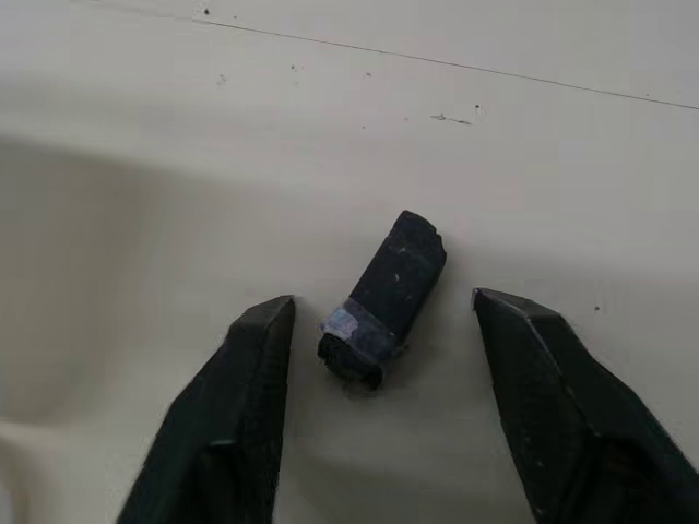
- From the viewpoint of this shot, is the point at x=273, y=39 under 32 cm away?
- yes
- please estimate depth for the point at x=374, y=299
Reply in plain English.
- Maybe 9.2 cm.
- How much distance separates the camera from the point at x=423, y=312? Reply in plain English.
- I'd estimate 10.2 cm.
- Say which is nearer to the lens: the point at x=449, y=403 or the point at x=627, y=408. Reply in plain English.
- The point at x=627, y=408 is closest.
